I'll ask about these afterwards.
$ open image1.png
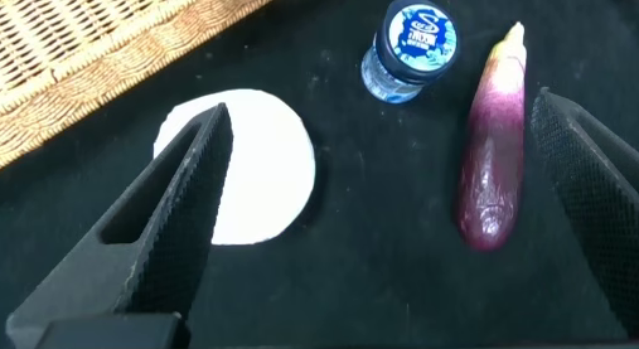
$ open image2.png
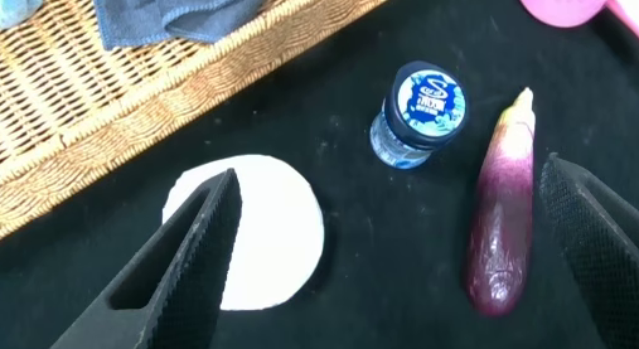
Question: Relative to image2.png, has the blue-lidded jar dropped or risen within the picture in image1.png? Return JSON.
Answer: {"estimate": "risen"}

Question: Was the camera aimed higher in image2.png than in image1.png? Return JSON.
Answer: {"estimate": "yes"}

